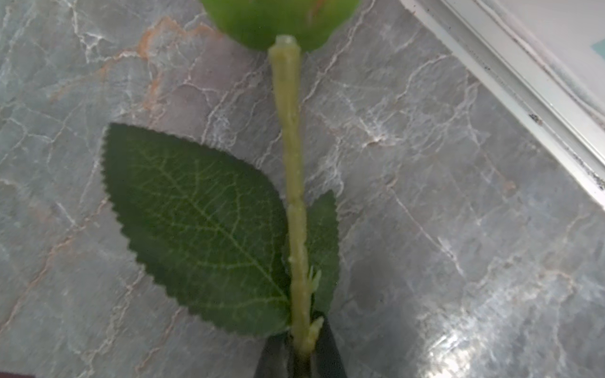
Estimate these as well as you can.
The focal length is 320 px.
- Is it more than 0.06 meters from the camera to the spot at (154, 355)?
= yes
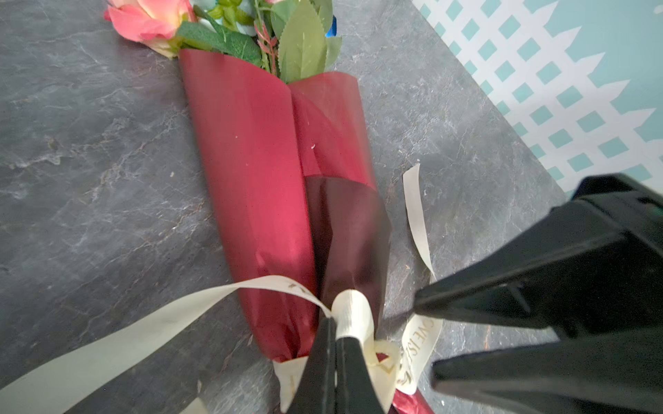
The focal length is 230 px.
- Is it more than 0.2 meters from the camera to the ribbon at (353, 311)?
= no
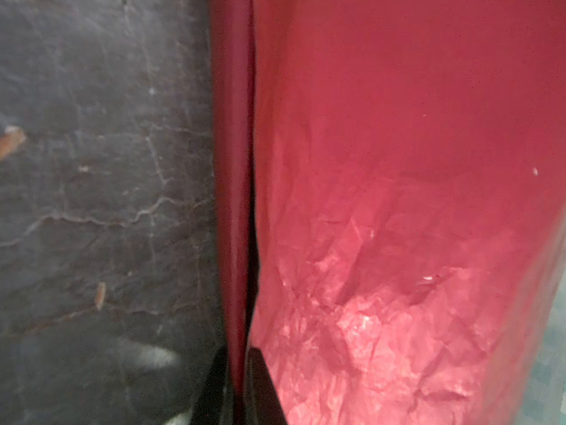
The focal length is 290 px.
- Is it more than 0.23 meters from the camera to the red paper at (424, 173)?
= no
